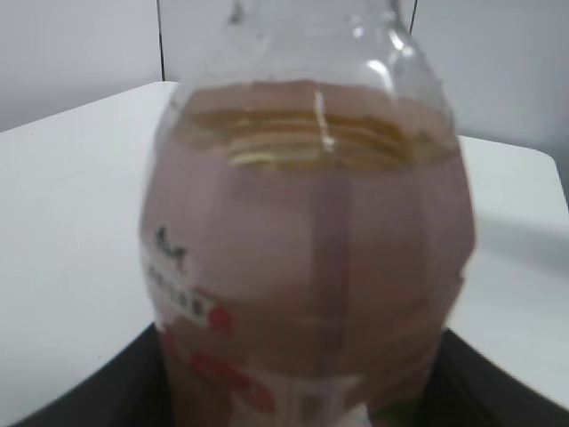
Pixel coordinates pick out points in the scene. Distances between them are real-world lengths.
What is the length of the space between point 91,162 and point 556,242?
36.7 centimetres

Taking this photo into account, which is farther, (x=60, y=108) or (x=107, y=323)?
(x=60, y=108)

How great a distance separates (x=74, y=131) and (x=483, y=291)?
37.7 cm

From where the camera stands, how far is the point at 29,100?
18.57 inches

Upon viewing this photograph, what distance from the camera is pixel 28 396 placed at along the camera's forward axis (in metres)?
0.19

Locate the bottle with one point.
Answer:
(307,258)

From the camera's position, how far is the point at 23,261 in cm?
26.0

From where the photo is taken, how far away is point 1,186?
32.6cm

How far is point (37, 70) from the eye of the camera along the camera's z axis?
1.539 feet

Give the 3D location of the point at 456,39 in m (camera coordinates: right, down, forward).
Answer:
(0.176, -0.168, 0.459)

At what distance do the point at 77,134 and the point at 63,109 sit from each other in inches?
4.68

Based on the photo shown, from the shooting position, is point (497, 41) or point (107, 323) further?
point (497, 41)

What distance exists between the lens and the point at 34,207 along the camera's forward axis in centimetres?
30.8

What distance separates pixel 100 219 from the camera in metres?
0.30

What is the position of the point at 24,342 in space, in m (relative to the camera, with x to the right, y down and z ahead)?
(-0.127, 0.068, 0.213)

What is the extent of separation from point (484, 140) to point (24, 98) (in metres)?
0.49

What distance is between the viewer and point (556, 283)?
272mm

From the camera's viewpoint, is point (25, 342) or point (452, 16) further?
point (452, 16)
